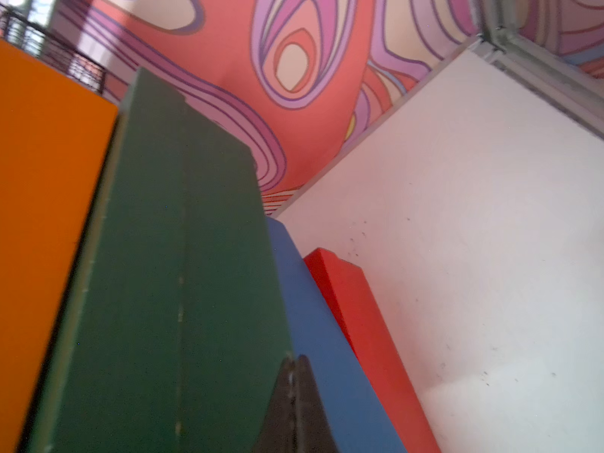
distance from camera to the spot at (x=600, y=321): 24.1 cm
depth at the spot at (x=120, y=28): 32.7 cm
the spot at (x=286, y=195) depth: 60.6 cm
foreground pick, the spot at (x=97, y=350) vs the spot at (x=322, y=149): The spot at (x=97, y=350)
camera depth of the spot at (x=191, y=354): 11.1 cm
